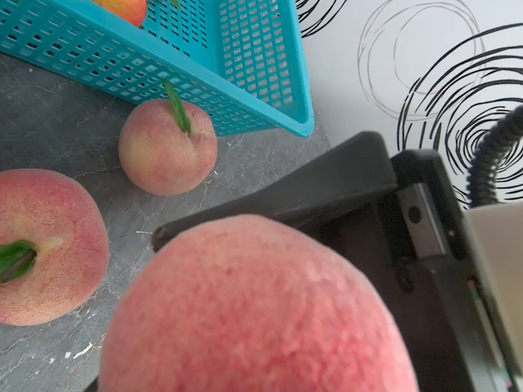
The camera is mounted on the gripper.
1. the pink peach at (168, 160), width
approximately 7.6 centimeters
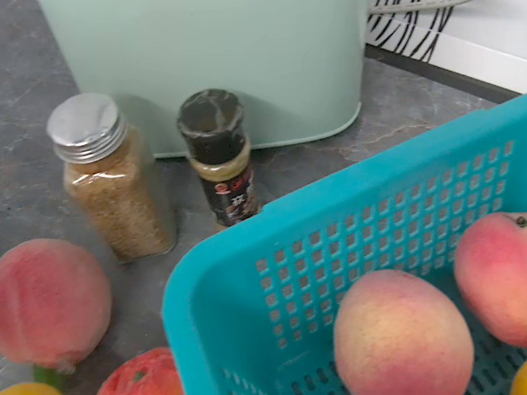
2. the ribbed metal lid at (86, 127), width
approximately 4.0 centimeters
